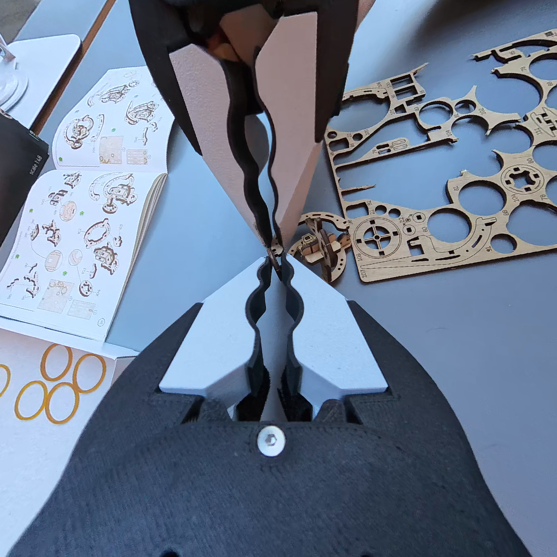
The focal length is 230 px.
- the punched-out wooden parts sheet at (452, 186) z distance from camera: 15.6 centimetres
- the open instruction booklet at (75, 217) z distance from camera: 21.3 centimetres
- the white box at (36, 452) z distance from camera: 16.3 centimetres
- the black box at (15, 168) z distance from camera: 23.5 centimetres
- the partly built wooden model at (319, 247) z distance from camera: 14.4 centimetres
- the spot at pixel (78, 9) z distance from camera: 35.3 centimetres
